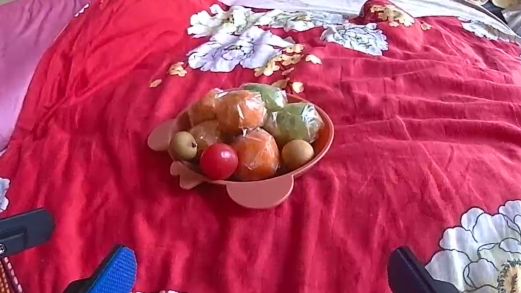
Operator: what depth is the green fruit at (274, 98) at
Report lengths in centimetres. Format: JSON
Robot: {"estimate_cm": 28.7}
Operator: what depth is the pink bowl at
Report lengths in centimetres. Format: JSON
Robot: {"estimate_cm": 21.6}
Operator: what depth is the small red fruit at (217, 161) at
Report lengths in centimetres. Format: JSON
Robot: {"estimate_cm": 22.7}
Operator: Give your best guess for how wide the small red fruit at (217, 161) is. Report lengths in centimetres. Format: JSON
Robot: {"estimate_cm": 2.7}
